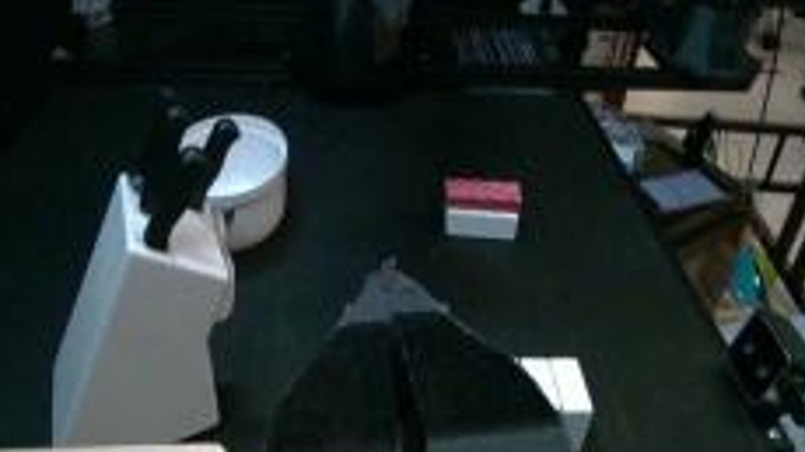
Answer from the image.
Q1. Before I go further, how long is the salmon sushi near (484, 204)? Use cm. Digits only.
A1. 7.0

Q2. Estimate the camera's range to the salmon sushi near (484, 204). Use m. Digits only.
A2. 0.526

